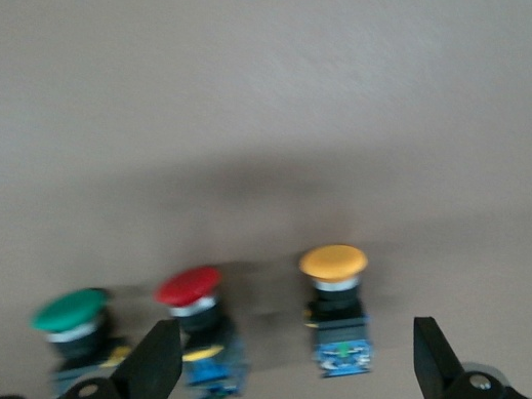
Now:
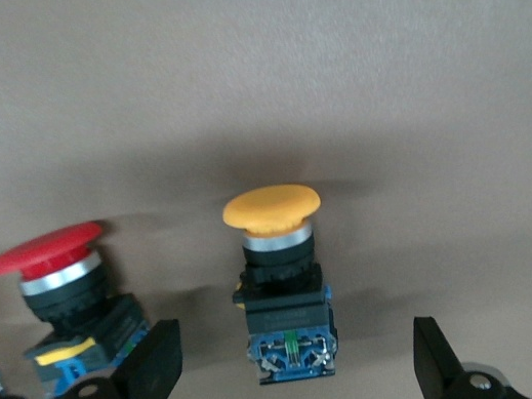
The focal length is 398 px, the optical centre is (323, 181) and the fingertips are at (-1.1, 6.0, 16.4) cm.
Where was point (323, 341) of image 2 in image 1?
[365, 350]
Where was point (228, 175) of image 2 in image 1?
[301, 238]
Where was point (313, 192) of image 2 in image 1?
[361, 253]
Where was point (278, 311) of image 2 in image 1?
[336, 329]
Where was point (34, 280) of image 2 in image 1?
[183, 307]
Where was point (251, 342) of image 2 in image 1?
[315, 349]
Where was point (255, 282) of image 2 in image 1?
[322, 310]
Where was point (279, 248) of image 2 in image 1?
[339, 289]
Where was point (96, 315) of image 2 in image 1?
[214, 330]
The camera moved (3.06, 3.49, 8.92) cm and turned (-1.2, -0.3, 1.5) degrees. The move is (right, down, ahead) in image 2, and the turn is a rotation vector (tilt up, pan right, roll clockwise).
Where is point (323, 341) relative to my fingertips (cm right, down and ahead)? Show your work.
Same point in image 1: (365, 350)
Lens distortion: small
Without the rotation = (365, 350) rotated by (1.2, 0.3, -1.5) degrees = (371, 339)
Parallax in x = 371 - 323 = 48 px
Pixels from centre = 371 - 323 = 48 px
Depth = (focal length * move right - pixels from centre * move ahead) / parallax = (398 * 3.06 - 48 * 8.92) / 48 = (1217.88 - 428.16) / 48 = 789.72 / 48 = 16.5 cm
Right of the camera = (x - centre x) * depth / focal length = (323 - 323) * 16.5 / 398 = 0.0 cm
Down from the camera = (y - centre y) * depth / focal length = (341 - 181) * 16.5 / 398 = 6.6 cm
From the fingertips = (right, down, depth) - fingertips = (0.0, 6.6, 16.5) - (-1.1, 6.0, 16.4) = (1.1, 0.6, 0.1) cm
Between the fingers? yes
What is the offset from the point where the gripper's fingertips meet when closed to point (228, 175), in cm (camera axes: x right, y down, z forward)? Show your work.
Same point in image 1: (301, 238)
Lens distortion: small
Without the rotation = (301, 238) rotated by (1.2, 0.3, -1.5) degrees = (305, 230)
Parallax in x = 305 - 228 = 77 px
Pixels from centre = 305 - 323 = -18 px
Depth = (focal length * move right - pixels from centre * move ahead) / parallax = (398 * 3.06 - (-18) * 8.92) / 77 = (1217.88 - (-160.56)) / 77 = 1378.44 / 77 = 17.9 cm
Right of the camera = (x - centre x) * depth / focal length = (228 - 323) * 17.9 / 398 = -4.3 cm
Down from the camera = (y - centre y) * depth / focal length = (175 - 181) * 17.9 / 398 = -0.3 cm
From the fingertips = (right, down, depth) - fingertips = (-4.3, -0.3, 17.9) - (-1.1, 6.0, 16.4) = (-3.2, -6.3, 1.5) cm
Between the fingers? no
